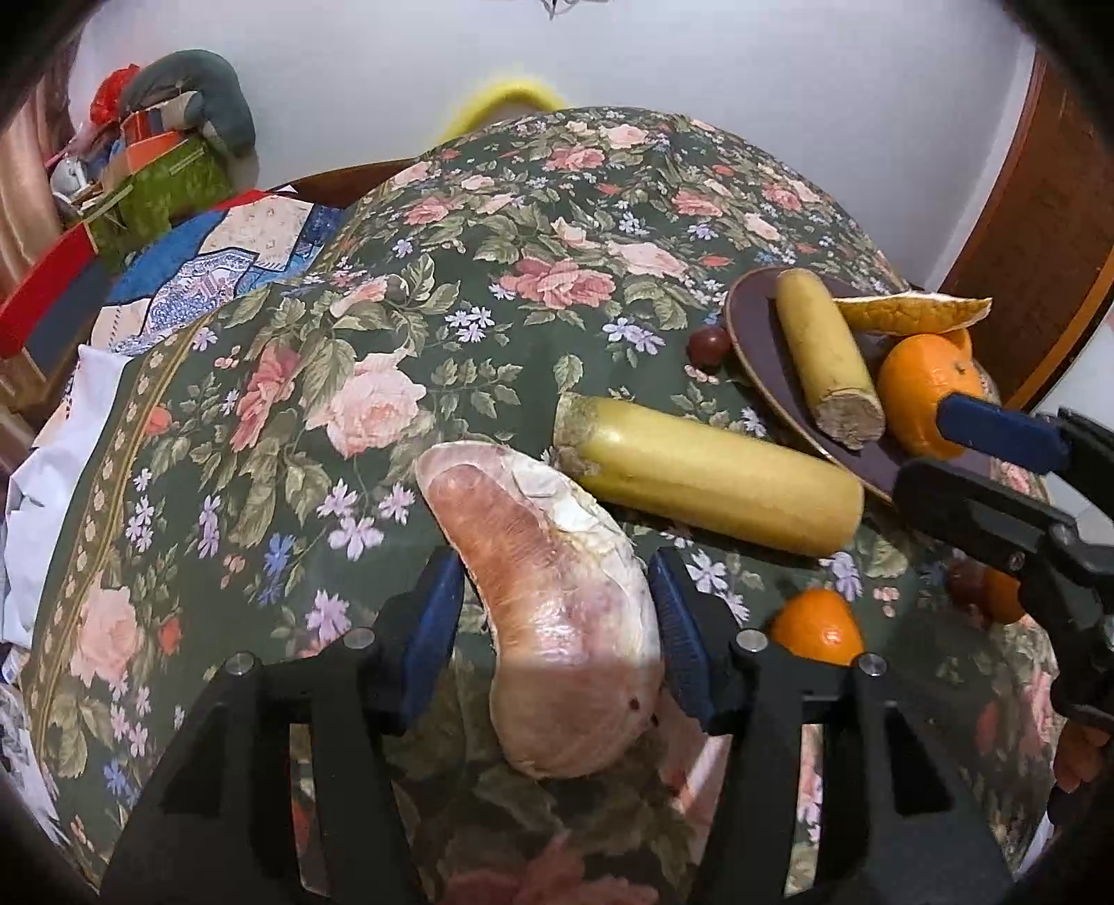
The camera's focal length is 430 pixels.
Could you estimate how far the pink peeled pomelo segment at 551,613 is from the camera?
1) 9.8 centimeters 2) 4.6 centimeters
1)
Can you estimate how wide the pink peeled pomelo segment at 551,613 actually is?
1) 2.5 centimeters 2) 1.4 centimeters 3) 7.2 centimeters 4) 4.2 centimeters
4)
